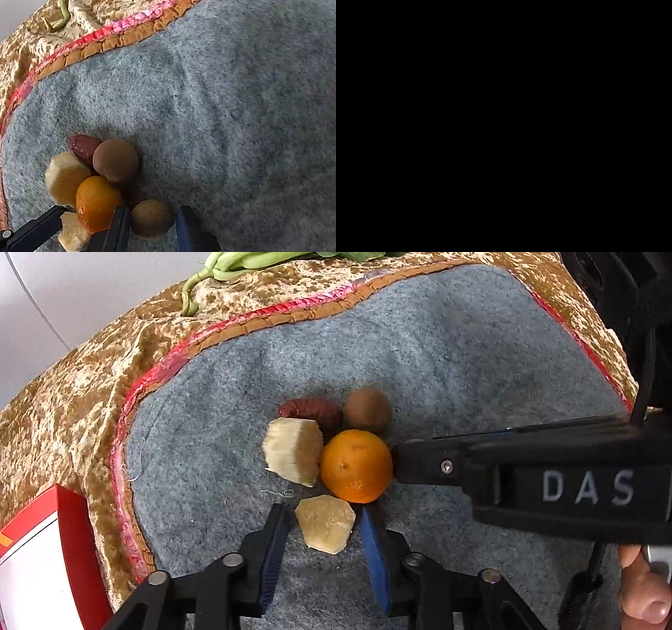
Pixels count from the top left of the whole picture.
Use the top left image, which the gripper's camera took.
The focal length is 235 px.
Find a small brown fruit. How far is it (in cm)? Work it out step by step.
Location: (151, 218)
Endpoints: (152, 198), (152, 238)
Span in pixels = 238 - 198 = 40 px
Real span ~ 2.0 cm
Distance from the camera = focal length * real span / span in pixels = 235 * 2.0 / 40 = 11.8 cm
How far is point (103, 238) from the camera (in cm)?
9.3
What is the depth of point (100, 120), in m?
0.148
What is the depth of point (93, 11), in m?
0.176
